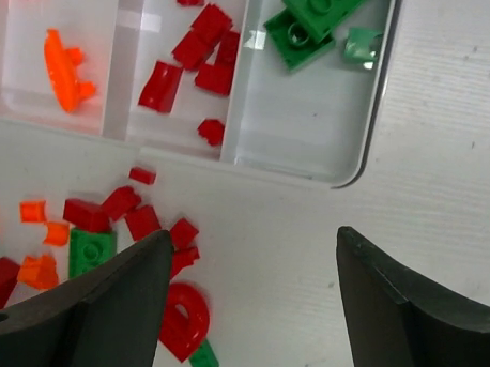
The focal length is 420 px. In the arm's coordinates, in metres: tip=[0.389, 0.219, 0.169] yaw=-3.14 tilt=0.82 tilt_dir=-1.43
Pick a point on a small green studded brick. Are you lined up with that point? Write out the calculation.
Small green studded brick: at (203, 361)
Going straight down, the gripper lands at: (291, 198)
Offset right in the picture ≈ -0.063 m
Offset up in the picture ≈ -0.118 m
Picture right, in the arm's axes = (cos(yaw), sin(yaw)) = (cos(-3.14), sin(-3.14)) = (-1.000, -0.002)
Picture up, in the arm's axes = (-sin(yaw), cos(yaw)) = (0.002, -1.000)
Move = offset right × picture right + offset up × picture up = -0.063 × (-1.000, -0.002) + (-0.118) × (0.002, -1.000) = (0.063, 0.118) m
Target = tip + move = (0.389, 0.219) + (0.063, 0.118) = (0.452, 0.337) m
Length of the move = √(0.063² + 0.118²) = 0.134 m
Lined up (within 0.02 m)? 0.134 ≥ 0.02, so no
